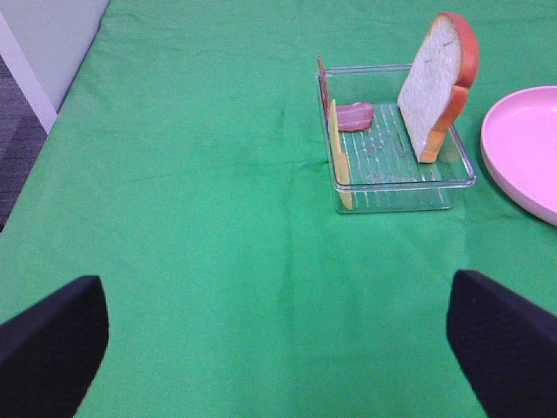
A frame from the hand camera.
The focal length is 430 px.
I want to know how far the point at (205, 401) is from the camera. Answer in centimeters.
I'd say 33.1 cm.
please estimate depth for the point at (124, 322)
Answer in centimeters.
Around 37.2 cm.
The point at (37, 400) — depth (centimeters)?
Close to 8.8 cm.
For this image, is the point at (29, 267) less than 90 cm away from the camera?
Yes
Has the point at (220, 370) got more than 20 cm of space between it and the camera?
Yes
